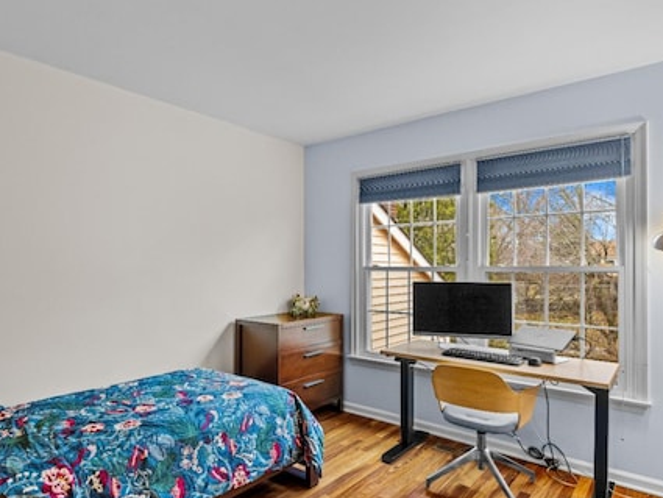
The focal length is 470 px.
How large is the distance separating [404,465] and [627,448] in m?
1.31

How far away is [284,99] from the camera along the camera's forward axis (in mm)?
3316

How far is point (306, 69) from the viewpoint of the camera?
9.39ft

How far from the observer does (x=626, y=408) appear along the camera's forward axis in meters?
3.01

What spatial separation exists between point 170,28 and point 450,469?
2906 millimetres

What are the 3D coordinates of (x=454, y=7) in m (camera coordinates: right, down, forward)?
(0.54, -1.09, 2.26)

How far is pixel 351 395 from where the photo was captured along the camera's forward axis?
13.7 feet

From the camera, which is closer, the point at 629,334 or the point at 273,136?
the point at 629,334

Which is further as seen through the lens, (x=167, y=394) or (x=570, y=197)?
(x=570, y=197)

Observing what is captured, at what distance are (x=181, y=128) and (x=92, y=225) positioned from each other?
1033 millimetres

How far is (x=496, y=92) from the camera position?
3.38 meters

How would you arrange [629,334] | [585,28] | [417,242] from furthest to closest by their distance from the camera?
[417,242], [629,334], [585,28]

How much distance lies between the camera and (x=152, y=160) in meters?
3.23

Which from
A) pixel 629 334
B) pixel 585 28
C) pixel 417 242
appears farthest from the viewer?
pixel 417 242

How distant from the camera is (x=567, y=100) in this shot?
3273mm

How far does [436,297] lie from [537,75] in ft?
5.02

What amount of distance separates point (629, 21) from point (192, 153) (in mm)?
2712

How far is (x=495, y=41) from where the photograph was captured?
8.58 ft

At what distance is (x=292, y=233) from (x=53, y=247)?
220 centimetres

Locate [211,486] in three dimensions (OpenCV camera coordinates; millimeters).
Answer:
(-586, 1153, 2172)

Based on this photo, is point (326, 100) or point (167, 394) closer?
point (167, 394)

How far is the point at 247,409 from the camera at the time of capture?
2.46 m

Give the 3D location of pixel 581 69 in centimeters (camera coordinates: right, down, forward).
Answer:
(146, -106, 305)
